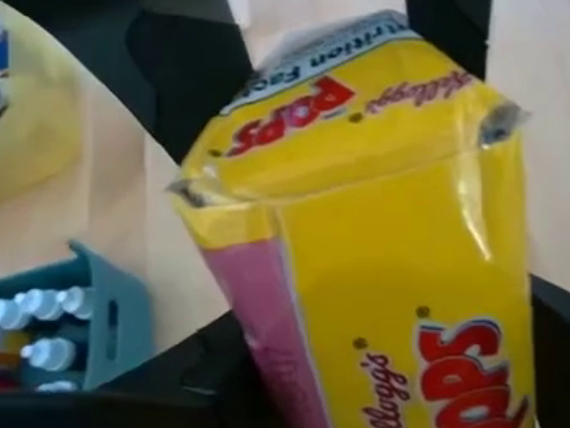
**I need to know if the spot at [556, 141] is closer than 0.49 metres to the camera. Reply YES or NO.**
YES

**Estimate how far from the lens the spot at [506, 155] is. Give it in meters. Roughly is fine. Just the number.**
0.06

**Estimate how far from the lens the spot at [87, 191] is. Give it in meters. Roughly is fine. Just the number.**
0.40

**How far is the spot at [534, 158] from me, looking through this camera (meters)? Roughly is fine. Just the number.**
0.26

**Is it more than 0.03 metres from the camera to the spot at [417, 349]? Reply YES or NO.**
YES

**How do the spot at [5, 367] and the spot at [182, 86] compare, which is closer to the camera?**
spot at [182, 86]

